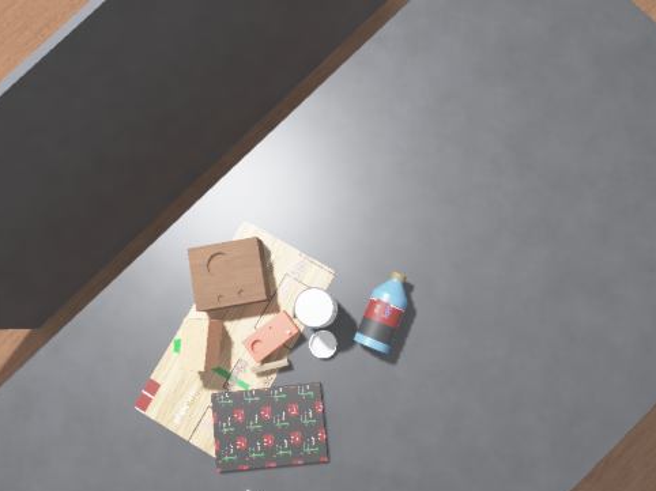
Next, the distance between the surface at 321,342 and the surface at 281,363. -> About 90 millimetres
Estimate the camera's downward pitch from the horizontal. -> About 81°
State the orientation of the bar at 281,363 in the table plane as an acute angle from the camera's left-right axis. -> About 13°
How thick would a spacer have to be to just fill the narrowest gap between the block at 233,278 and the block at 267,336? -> About 33 millimetres
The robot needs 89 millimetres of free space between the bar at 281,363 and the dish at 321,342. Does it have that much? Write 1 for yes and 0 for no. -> 0
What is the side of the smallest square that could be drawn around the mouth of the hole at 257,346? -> About 25 millimetres
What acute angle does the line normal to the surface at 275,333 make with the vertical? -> About 1°
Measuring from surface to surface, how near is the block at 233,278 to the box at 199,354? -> About 13 millimetres
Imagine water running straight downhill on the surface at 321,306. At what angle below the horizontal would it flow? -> About 0°
